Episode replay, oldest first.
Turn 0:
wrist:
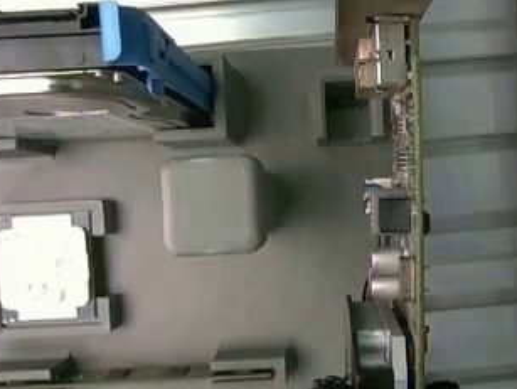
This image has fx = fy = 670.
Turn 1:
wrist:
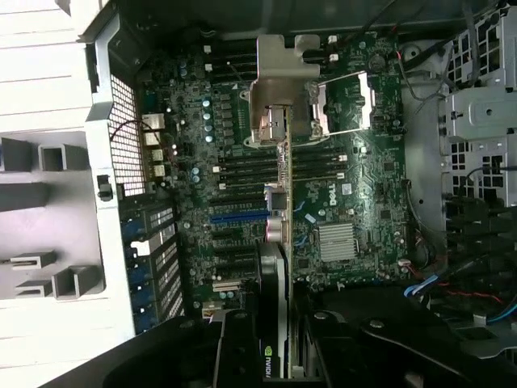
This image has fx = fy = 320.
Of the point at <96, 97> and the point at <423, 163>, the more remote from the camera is the point at <423, 163>.
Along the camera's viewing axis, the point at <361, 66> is 37.8 centimetres out.
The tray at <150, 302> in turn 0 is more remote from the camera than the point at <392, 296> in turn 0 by 18.6 centimetres.
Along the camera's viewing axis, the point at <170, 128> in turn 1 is 37.7 centimetres out.
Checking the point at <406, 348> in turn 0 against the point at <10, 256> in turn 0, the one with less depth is the point at <406, 348> in turn 0.
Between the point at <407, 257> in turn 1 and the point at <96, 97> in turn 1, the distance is 38.0 centimetres.
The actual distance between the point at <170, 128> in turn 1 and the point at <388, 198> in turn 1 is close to 27.7 centimetres.
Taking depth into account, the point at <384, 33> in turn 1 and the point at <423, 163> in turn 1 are 16.5 centimetres apart.
